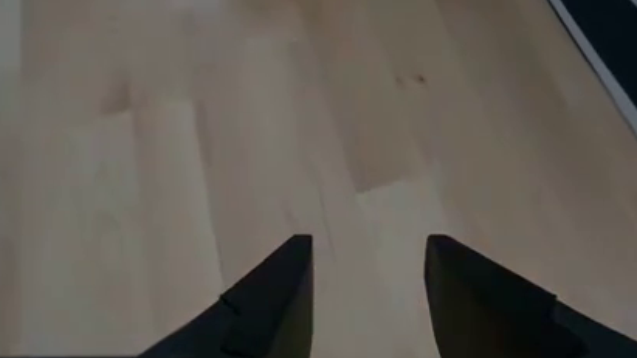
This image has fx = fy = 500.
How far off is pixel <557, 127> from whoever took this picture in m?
0.286 metres
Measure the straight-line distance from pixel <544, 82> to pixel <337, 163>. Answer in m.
0.133 metres
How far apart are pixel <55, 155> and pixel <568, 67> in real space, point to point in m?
0.339 metres
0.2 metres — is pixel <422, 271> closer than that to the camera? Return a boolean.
false
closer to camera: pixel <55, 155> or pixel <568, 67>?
pixel <568, 67>
